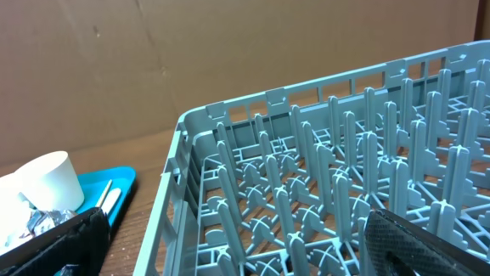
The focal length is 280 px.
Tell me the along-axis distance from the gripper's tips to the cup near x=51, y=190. 25.0 cm
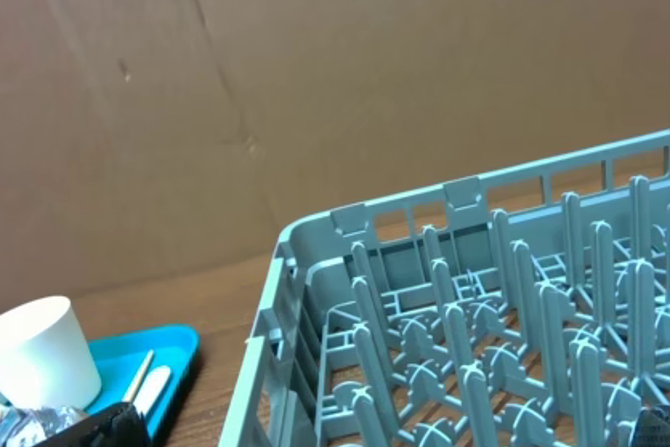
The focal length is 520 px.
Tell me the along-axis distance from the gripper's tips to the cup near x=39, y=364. 25.0 cm
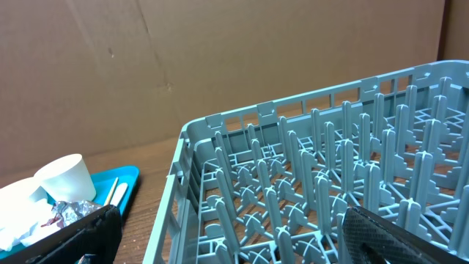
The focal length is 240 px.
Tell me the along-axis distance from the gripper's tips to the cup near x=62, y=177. 24.8 cm
